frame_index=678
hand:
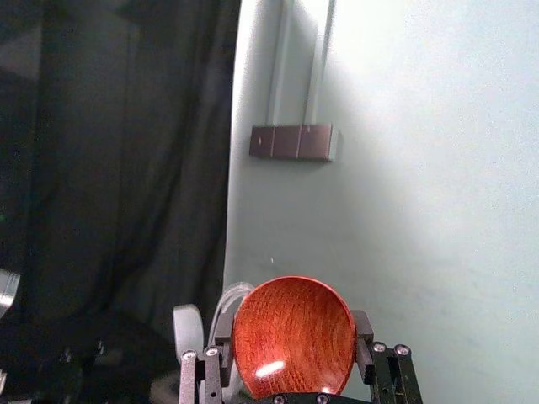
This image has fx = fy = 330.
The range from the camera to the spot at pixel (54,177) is 75 cm.
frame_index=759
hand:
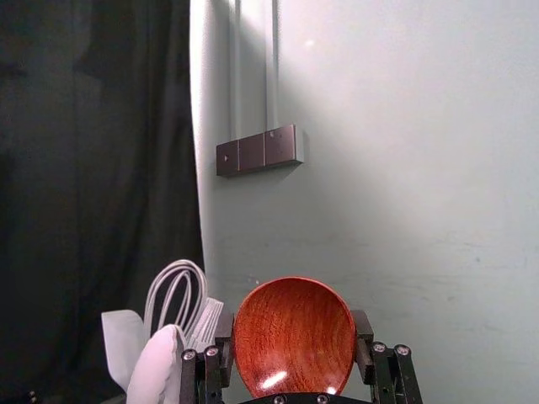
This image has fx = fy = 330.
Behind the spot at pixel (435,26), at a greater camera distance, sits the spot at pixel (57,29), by 14 cm.
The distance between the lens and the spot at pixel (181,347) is 22 cm.
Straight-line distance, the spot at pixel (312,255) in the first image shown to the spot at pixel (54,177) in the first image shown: 65 cm.
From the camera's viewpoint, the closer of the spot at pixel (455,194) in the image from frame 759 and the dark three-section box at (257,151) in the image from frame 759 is the spot at pixel (455,194) in the image from frame 759.
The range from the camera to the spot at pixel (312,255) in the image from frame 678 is 88 cm.
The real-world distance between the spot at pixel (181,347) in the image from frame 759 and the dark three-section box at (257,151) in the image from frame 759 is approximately 66 cm.
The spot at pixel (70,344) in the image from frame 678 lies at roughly 71 cm from the camera.
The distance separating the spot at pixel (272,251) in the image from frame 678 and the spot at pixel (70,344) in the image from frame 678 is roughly 53 cm.
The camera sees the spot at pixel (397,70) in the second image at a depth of 68 cm.
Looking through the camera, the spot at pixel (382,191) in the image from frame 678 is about 77 cm away.
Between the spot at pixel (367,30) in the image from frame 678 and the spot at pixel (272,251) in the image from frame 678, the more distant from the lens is the spot at pixel (272,251) in the image from frame 678.
